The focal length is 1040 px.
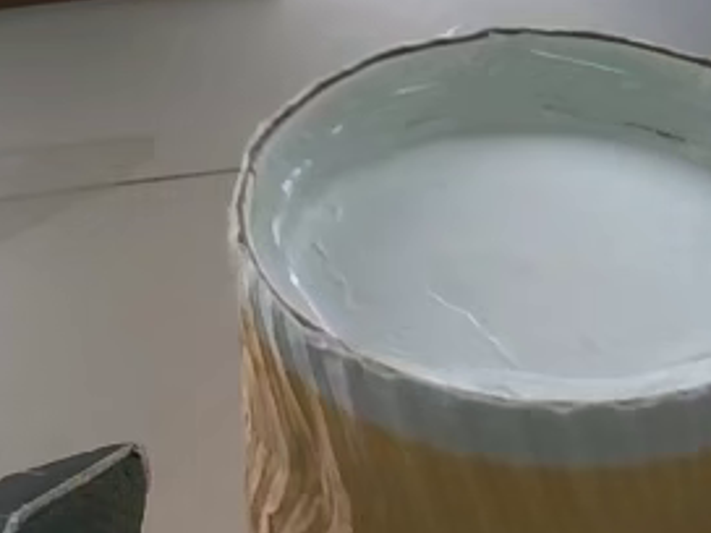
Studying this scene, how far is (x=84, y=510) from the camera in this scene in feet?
0.276

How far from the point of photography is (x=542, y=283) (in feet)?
0.284

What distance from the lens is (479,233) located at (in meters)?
0.093

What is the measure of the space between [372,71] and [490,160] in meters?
0.015

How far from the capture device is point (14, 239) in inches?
8.65

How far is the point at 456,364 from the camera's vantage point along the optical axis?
78mm

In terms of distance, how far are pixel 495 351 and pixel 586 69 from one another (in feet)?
0.126

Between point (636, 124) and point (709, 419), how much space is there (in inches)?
1.54

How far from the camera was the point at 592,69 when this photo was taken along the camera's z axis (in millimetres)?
105

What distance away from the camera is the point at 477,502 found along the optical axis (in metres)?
0.075

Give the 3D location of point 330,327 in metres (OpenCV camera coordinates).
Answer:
(-0.002, 0.005, 0.081)

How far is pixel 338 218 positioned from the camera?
0.095 m

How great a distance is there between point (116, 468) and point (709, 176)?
6.1cm

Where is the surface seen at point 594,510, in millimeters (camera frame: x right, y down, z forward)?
(18, 18, 75)

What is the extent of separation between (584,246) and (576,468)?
0.024 m

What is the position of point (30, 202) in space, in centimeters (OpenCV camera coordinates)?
(-7.0, -1.3, 23.0)

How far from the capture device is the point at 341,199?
0.319ft
